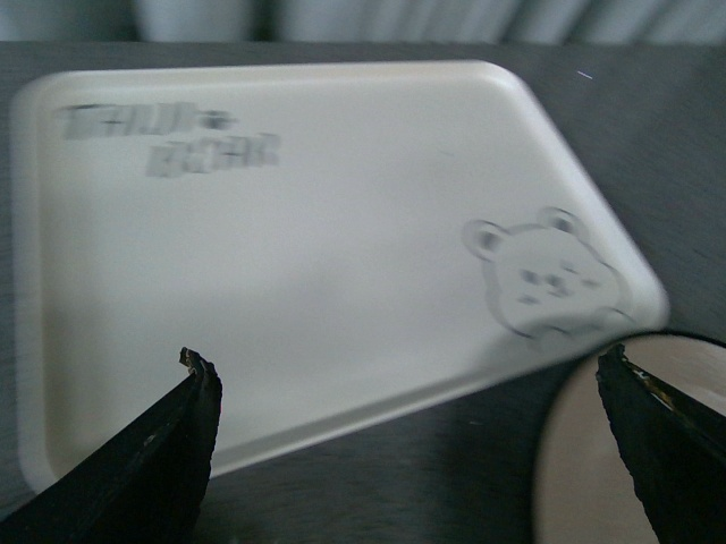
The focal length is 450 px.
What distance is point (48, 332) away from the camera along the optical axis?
0.215 meters

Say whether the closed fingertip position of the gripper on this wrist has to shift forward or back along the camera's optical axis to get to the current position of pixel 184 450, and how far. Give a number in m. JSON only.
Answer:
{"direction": "back", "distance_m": 0.018}

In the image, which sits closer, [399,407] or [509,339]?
[399,407]

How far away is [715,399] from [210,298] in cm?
30.4

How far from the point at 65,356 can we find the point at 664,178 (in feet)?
1.551

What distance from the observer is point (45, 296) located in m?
0.224

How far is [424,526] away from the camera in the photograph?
0.218 m

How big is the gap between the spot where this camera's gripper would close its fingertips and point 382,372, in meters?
0.152

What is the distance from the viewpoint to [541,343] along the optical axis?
0.287 m

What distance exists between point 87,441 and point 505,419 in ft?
0.690

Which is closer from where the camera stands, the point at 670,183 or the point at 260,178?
the point at 260,178

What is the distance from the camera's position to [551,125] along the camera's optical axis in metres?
0.409

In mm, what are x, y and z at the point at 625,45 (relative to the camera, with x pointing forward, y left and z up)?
(527, -309, 274)

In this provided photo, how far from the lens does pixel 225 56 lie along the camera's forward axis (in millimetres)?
349

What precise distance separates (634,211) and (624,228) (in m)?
0.027

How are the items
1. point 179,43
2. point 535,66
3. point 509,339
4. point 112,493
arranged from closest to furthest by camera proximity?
1. point 112,493
2. point 509,339
3. point 179,43
4. point 535,66

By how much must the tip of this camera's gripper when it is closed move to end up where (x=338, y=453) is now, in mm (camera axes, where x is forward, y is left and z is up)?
(122, 21, -65)

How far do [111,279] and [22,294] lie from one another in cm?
4.0

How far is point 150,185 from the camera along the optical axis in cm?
27.7

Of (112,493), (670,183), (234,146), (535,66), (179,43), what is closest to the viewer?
(112,493)

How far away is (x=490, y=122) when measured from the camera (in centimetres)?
40.3

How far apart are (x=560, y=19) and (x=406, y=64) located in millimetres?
188

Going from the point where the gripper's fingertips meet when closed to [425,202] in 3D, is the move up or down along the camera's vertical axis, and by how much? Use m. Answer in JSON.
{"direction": "up", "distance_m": 0.077}

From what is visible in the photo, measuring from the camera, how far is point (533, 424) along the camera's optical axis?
0.259 m

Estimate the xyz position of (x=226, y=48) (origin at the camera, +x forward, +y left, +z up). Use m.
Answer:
(0.353, 0.107, 0.181)

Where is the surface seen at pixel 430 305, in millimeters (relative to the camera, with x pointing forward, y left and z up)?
(283, -42, -17)

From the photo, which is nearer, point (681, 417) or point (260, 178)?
point (681, 417)
